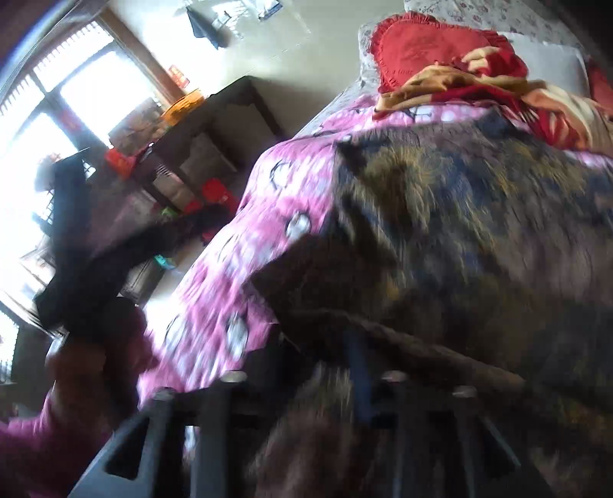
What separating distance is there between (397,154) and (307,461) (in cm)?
27.1

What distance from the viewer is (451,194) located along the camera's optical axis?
158 mm

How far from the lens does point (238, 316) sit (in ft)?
0.800

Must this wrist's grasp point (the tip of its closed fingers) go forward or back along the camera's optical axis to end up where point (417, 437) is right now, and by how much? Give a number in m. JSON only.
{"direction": "back", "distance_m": 0.082}

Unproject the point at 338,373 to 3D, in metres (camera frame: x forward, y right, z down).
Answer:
(0.164, 0.022, 0.076)

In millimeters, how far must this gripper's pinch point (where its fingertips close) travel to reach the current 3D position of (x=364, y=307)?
55

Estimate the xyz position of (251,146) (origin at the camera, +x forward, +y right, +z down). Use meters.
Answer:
(1.793, -0.491, -1.080)

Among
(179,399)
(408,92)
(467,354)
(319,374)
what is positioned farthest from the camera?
(408,92)

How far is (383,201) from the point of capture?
0.186m

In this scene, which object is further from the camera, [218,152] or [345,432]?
[218,152]

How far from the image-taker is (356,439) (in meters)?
0.129

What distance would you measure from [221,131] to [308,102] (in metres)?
0.985

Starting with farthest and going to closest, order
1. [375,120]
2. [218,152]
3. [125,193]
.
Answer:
[218,152] → [125,193] → [375,120]

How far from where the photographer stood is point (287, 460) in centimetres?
13.8

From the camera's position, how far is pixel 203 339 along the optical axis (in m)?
0.250

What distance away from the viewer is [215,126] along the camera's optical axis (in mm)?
1708

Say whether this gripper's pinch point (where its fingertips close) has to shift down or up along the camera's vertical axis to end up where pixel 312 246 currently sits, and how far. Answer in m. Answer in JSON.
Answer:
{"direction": "up", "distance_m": 0.056}

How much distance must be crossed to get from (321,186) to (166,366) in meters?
0.304

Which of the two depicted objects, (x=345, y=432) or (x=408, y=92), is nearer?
(x=345, y=432)

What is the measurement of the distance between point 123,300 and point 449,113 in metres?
0.370

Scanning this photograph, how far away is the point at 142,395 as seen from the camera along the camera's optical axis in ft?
0.761

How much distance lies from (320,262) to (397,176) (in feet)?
0.348

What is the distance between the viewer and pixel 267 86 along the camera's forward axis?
119.5cm

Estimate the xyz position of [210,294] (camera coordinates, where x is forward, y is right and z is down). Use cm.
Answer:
(27.6, -12.1, 2.9)

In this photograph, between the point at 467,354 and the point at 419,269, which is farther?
the point at 419,269

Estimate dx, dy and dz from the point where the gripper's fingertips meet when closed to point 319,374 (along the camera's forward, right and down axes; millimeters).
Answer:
(42, 7, 43)

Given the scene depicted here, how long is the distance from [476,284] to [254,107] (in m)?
1.783
